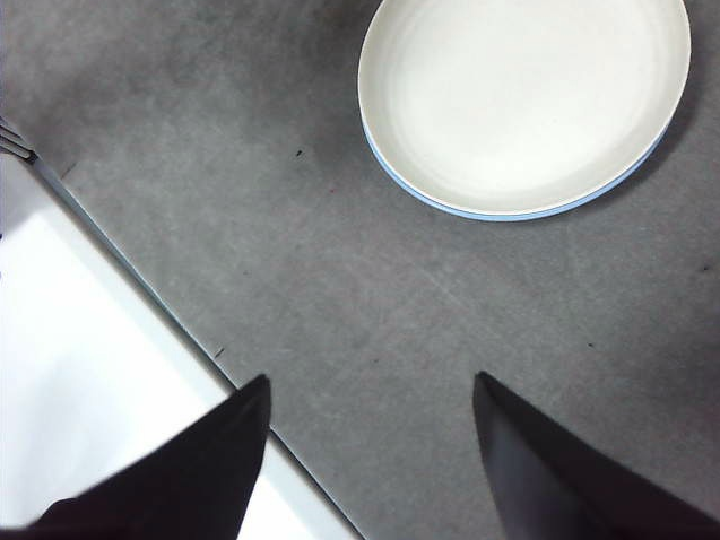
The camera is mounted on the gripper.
what is distance between the white plate at [525, 101] and the spot at [566, 466]
Answer in centimetres.
Answer: 30.7 centimeters.
Which one is deeper in the image, the spot at [703, 185] or the spot at [566, 466]?
Answer: The spot at [703, 185].
Estimate how far from the lens the spot at [396, 353] is. Answer in centimetres.
Answer: 32.9 centimeters.
Tell me the distance from the viewpoint to the white plate at [525, 101]. Answer in centimetres.
Answer: 34.0 centimeters.
So how much further back is the spot at [127, 410] than the blue plate at [508, 215], then? Answer in centimetres.
Answer: 6.0 centimeters.
Of the spot at [699, 220] and the spot at [335, 153], which has the smaller depth?
Answer: The spot at [699, 220].
What's the depth to the spot at [485, 98]? Answer in centimetres.
Answer: 34.8 centimeters.
